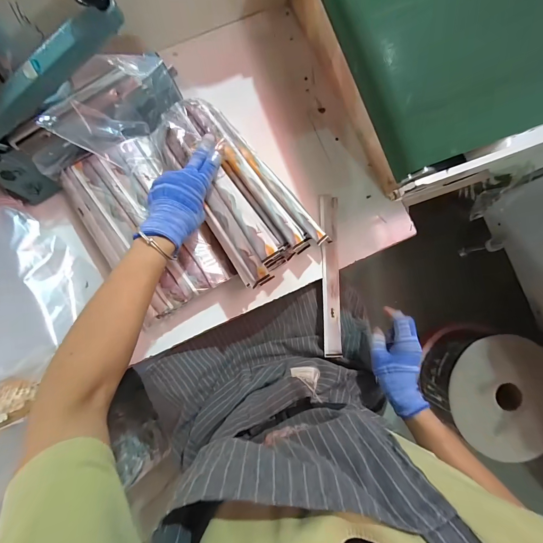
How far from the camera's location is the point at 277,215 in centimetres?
41.0

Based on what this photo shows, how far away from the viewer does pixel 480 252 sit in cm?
94.5

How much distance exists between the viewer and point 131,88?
41.5 cm

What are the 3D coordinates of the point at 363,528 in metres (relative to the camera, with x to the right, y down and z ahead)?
(0.053, 0.149, 0.158)

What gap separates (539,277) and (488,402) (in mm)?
390

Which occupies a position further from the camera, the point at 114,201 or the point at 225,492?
the point at 114,201

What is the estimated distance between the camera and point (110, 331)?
274 mm

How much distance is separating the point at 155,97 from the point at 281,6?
1.045ft

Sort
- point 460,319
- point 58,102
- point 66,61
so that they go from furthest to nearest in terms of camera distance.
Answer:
point 460,319, point 58,102, point 66,61

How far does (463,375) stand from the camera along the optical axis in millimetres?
740

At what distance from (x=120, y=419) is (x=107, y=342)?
1.577 feet

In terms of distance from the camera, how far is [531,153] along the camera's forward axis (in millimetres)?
668

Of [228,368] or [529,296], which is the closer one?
[228,368]

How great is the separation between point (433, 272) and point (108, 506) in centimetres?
120.0

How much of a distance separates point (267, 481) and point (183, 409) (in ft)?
1.111

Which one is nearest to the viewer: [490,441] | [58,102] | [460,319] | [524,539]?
[524,539]

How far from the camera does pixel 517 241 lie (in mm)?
809

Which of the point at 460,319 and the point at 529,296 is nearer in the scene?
the point at 529,296

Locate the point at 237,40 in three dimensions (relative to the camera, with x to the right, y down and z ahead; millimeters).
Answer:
(-66, -445, 524)

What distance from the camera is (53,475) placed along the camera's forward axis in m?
0.188

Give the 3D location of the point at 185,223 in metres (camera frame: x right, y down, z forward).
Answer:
(-0.110, -0.061, 0.348)

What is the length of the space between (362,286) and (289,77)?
2.183ft

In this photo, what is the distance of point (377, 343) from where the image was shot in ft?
1.367
